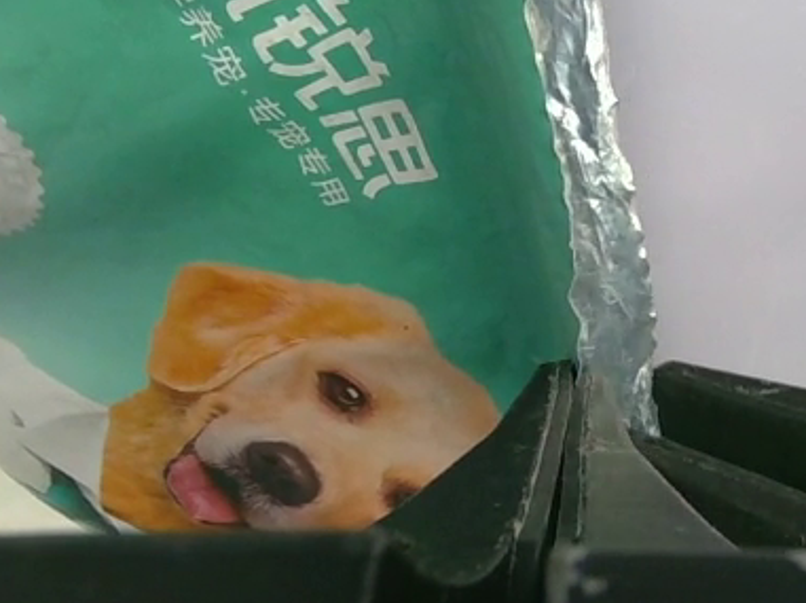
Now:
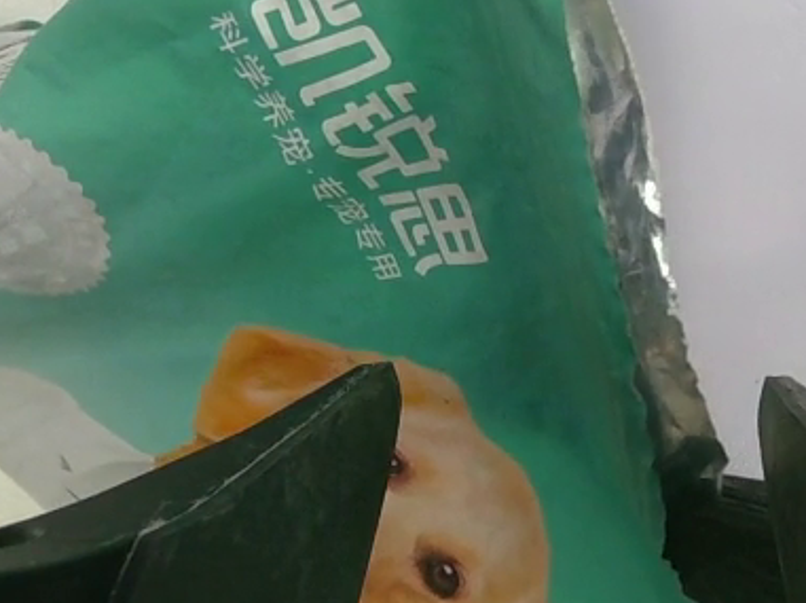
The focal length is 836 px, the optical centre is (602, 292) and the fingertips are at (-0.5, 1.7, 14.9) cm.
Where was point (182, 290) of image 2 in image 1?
[123, 227]
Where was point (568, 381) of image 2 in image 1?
[523, 299]
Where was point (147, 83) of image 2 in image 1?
[62, 4]
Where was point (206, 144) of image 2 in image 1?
[132, 68]
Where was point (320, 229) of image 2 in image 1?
[260, 155]
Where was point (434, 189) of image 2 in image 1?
[376, 106]
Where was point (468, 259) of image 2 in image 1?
[417, 177]
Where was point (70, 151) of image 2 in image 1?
out of view
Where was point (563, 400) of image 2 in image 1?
[522, 317]
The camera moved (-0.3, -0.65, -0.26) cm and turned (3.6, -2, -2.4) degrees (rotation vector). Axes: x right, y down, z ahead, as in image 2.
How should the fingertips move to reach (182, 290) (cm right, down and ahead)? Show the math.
Match in image 1: (123, 227)
Lens distortion: small
Without the rotation = (123, 227) rotated by (-3.6, 2, 2.4) degrees = (165, 261)
Parallax in y = 261 - 290 = -29 px
Pixels from centre = 261 - 292 = -31 px
Depth = (focal length * move down - pixels from centre * move ahead) / parallax = (836 * (-0.65) - (-31) * (-0.26)) / (-29) = (-543.4 - 8.06) / (-29) = -551.46 / (-29) = 19.0 cm
Right of the camera = (x - centre x) * depth / focal length = (182 - 602) * 19.0 / 836 = -9.5 cm
Down from the camera = (y - centre y) * depth / focal length = (290 - 292) * 19.0 / 836 = 0.0 cm
From the fingertips = (right, down, depth) - fingertips = (-9.5, 0.0, 19.0) - (-0.5, 1.7, 14.9) = (-9.0, -1.7, 4.1) cm
Would the fingertips close on that exact spot? no
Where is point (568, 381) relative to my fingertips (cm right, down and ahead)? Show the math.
Match in image 1: (523, 299)
Lens distortion: small
Without the rotation = (523, 299) rotated by (-3.6, 2, 2.4) degrees = (551, 349)
Parallax in y = 349 - 381 = -32 px
Pixels from centre = 349 - 292 = 57 px
Depth = (focal length * move down - pixels from centre * move ahead) / parallax = (836 * (-0.65) - 57 * (-0.26)) / (-32) = (-543.4 - (-14.82)) / (-32) = -528.58 / (-32) = 16.5 cm
Right of the camera = (x - centre x) * depth / focal length = (568 - 602) * 16.5 / 836 = -0.7 cm
Down from the camera = (y - centre y) * depth / focal length = (381 - 292) * 16.5 / 836 = 1.8 cm
From the fingertips = (right, down, depth) - fingertips = (-0.7, 1.8, 16.5) - (-0.5, 1.7, 14.9) = (-0.2, 0.1, 1.6) cm
Would the fingertips close on that exact spot? maybe
